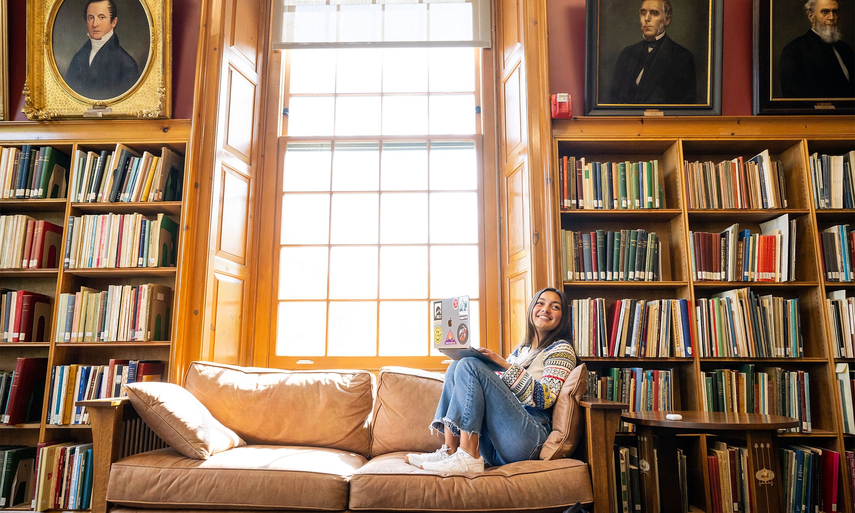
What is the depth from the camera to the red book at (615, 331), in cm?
302.5
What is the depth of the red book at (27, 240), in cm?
321.5
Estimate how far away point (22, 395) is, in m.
3.078
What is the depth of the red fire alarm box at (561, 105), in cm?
317.4
